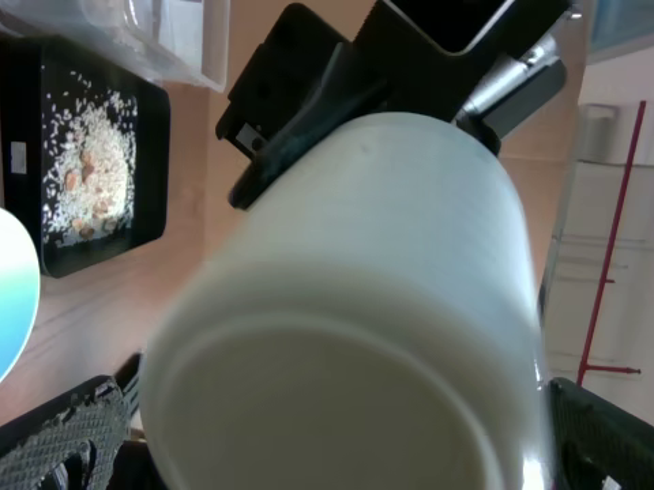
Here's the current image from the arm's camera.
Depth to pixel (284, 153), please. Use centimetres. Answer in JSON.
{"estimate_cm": 10.4}
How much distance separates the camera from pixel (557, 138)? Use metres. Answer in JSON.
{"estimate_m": 0.934}
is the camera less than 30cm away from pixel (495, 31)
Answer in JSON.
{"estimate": true}
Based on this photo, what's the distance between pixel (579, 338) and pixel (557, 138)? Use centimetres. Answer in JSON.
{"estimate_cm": 261.6}
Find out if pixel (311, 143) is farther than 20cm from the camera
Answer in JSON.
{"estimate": false}
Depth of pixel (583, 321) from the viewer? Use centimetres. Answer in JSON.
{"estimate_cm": 303.1}
